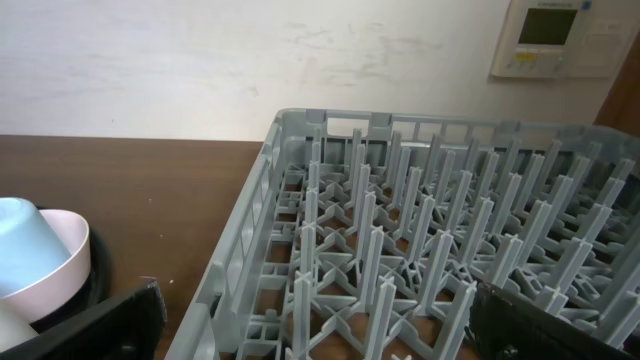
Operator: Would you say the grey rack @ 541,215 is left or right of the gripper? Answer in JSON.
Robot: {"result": "right"}
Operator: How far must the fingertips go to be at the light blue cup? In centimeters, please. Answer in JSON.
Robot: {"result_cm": 28.5}
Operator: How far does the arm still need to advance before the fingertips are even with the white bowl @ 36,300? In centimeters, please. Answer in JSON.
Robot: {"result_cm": 12.2}
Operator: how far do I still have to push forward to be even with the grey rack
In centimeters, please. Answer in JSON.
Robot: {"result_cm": 20.3}
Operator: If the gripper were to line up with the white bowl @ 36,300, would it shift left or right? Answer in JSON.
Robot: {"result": "left"}
